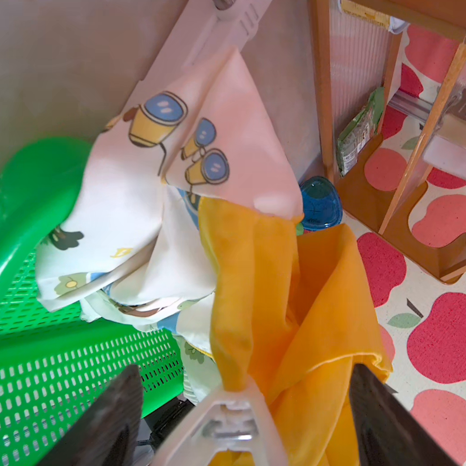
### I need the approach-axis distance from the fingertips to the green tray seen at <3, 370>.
The green tray seen at <3, 370>: 0.11 metres.

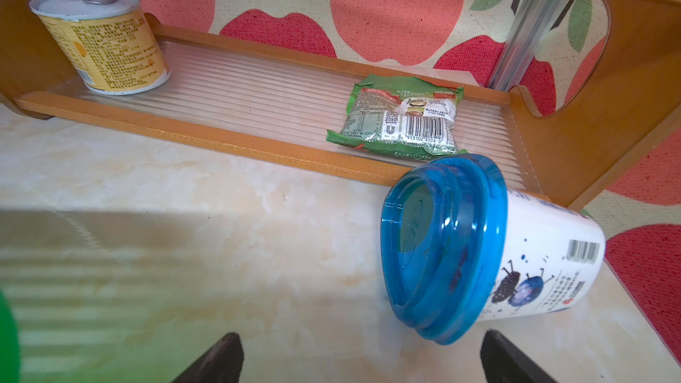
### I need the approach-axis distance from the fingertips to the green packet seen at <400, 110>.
The green packet seen at <400, 110>: 0.20 metres.

